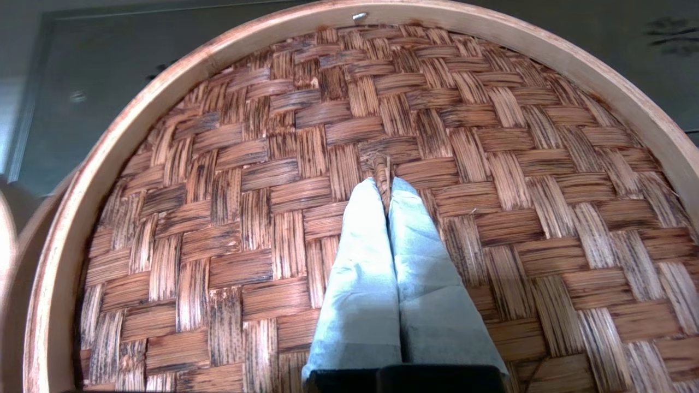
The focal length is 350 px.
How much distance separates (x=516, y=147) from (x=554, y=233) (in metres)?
0.047

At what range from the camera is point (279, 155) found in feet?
0.602

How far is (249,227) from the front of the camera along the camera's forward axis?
16.5 cm

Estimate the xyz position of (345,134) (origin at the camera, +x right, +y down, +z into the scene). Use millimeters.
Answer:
(-3, -34, 188)

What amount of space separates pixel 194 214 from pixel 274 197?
0.129 feet

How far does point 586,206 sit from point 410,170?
0.261ft

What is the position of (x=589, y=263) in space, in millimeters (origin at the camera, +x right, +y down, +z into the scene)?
(99, 27, 145)

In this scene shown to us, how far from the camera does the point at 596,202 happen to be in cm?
15.8

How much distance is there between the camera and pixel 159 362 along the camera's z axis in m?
0.142

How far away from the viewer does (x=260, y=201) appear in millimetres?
172

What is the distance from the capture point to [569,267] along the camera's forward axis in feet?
0.478

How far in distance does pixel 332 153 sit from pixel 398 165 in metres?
0.035

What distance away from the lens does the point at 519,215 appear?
157 mm

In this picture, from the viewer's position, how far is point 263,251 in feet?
0.523

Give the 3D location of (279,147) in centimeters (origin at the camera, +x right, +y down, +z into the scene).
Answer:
(-3.8, -2.7, 18.5)

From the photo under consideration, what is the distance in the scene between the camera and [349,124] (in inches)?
7.52

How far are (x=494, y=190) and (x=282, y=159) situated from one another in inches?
4.14
